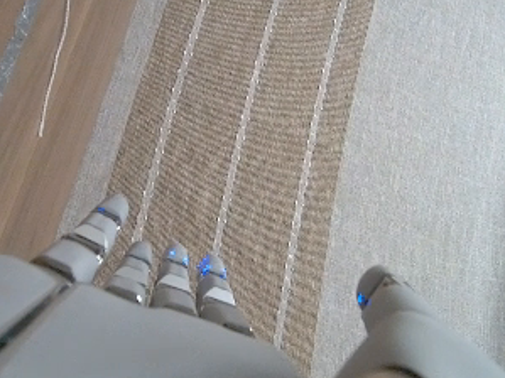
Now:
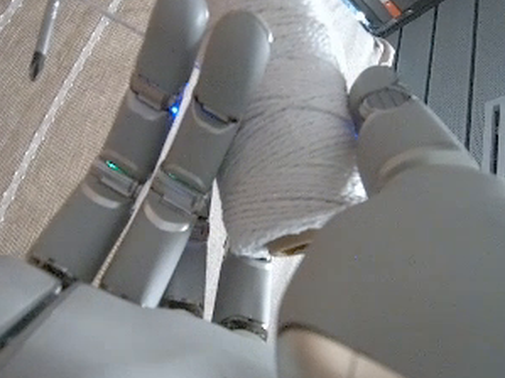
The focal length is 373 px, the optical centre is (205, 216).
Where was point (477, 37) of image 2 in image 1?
out of view
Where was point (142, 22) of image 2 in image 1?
out of view
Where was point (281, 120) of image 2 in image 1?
out of view
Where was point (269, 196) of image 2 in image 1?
out of view
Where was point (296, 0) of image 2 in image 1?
out of view
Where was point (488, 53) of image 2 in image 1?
out of view
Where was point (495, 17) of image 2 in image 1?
out of view
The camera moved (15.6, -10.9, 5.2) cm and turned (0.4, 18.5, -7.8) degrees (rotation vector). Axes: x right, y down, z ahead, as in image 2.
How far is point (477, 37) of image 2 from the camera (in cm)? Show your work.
In image 1: out of view, so can't triangulate
Estimated depth ~ 155.9 cm
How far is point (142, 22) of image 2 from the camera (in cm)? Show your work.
In image 1: out of view, so can't triangulate
Estimated depth ~ 63.4 cm
